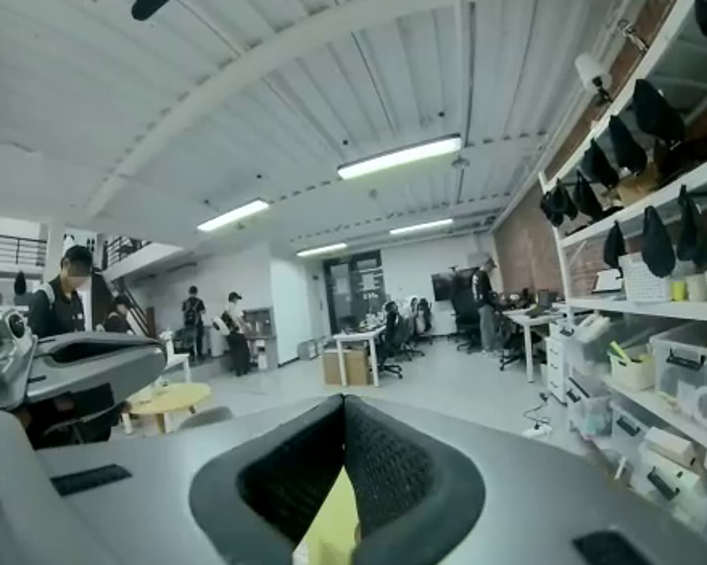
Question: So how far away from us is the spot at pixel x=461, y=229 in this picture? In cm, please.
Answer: Around 509.1 cm

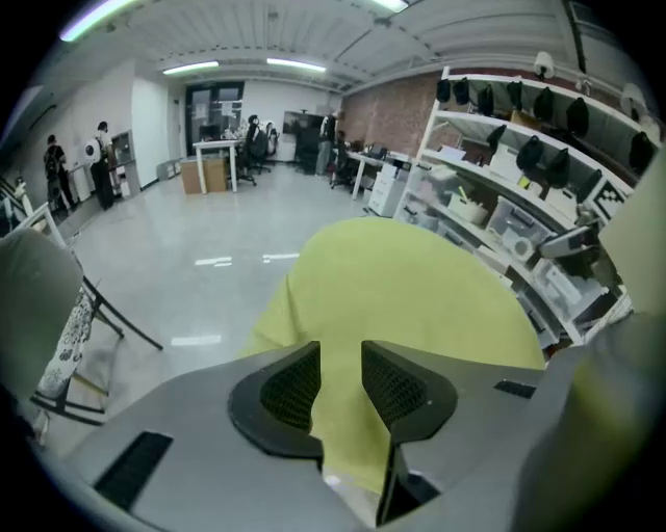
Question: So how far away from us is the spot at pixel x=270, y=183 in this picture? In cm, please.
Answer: Around 258.5 cm

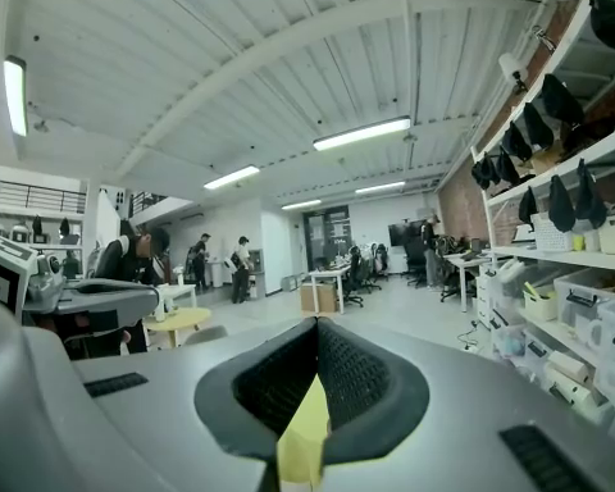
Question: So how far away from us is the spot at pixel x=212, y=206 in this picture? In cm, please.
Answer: Around 554.4 cm

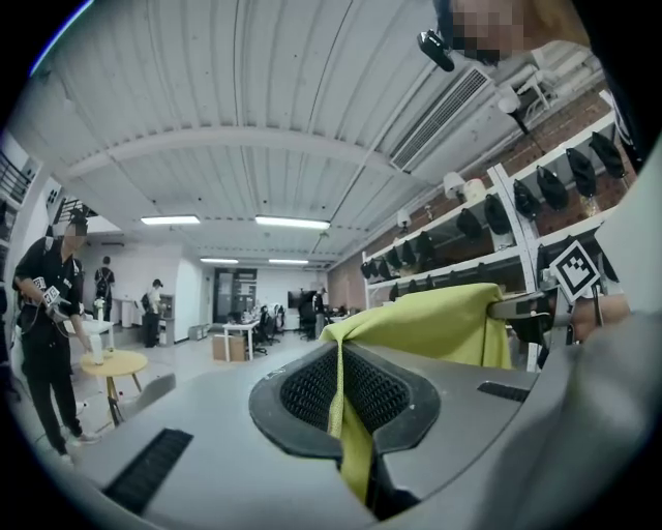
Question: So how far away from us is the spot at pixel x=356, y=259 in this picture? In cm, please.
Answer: Around 427.3 cm

